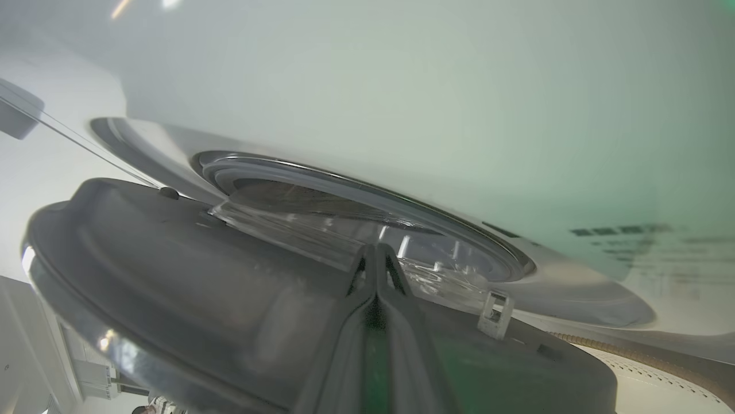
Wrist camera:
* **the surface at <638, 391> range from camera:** 15.4 in
